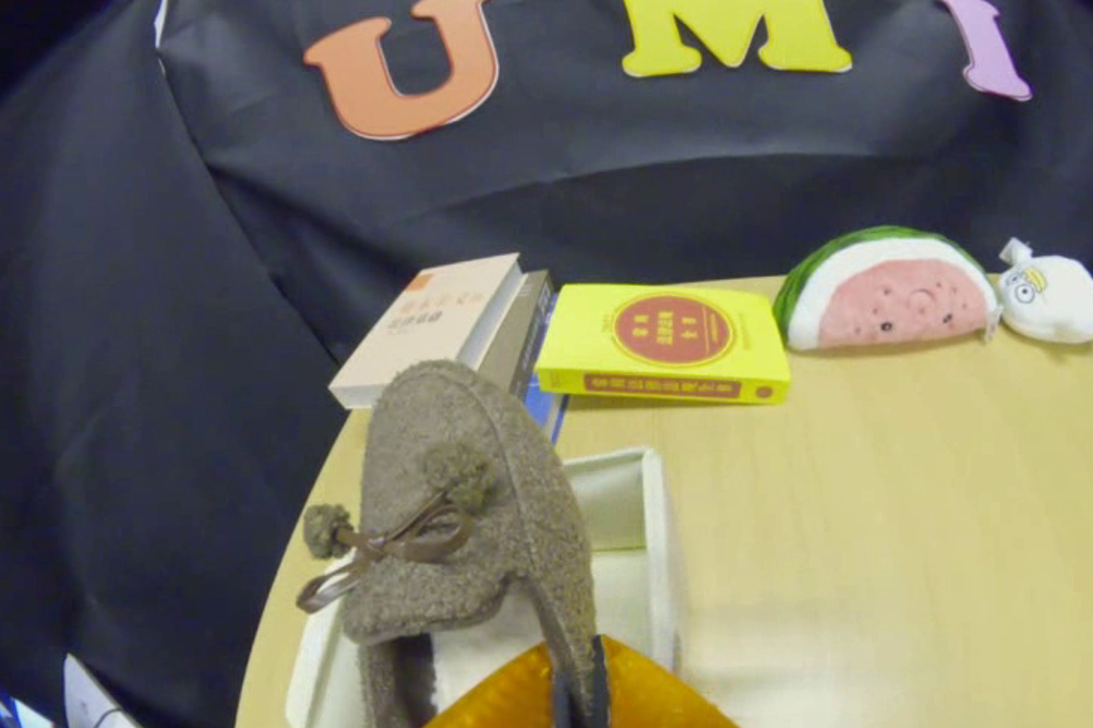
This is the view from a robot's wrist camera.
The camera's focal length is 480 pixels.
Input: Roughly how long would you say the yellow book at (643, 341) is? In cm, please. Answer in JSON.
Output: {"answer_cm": 26.1}
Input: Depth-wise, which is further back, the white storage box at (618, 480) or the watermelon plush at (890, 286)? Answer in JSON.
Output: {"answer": "watermelon plush"}
